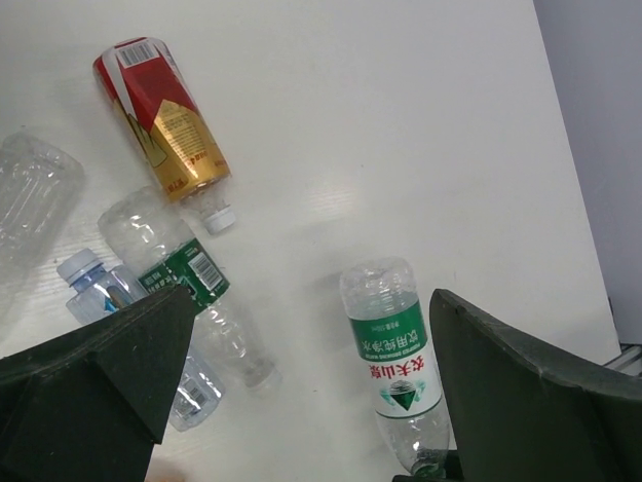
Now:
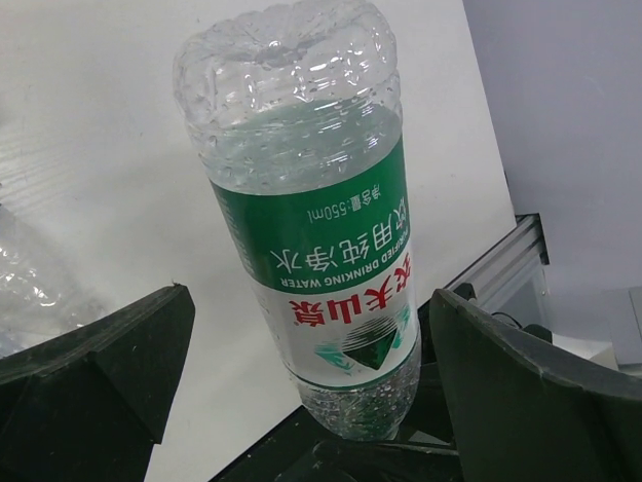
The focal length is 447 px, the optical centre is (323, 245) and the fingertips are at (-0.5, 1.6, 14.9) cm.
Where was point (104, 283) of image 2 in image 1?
[277, 347]
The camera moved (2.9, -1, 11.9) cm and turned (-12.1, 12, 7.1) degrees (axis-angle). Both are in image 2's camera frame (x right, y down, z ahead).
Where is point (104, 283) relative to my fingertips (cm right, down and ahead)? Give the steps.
In image 1: (277, 347)
Lens distortion: small
Without the rotation = (277, 347) rotated by (12.1, -12, -7.1) degrees = (189, 264)
Parallax in x = 189 - 104 = 85 px
Pixels from centre = 189 - 323 = -134 px
Depth = (focal length × move right - pixels from centre × move ahead) / parallax = (447 × 2.9 - (-134) × 11.9) / 85 = (1296.3 - (-1594.6)) / 85 = 2890.9 / 85 = 34.0 cm
Right of the camera = (x - centre x) × depth / focal length = (104 - 323) × 34.0 / 447 = -16.7 cm
Down from the camera = (y - centre y) × depth / focal length = (283 - 245) × 34.0 / 447 = 2.9 cm
From the fingertips = (right, down, depth) - fingertips = (-16.7, 2.9, 34.0) - (-0.5, 1.6, 14.9) = (-16.2, 1.3, 19.1) cm
Would closing now pinch that exact spot? no
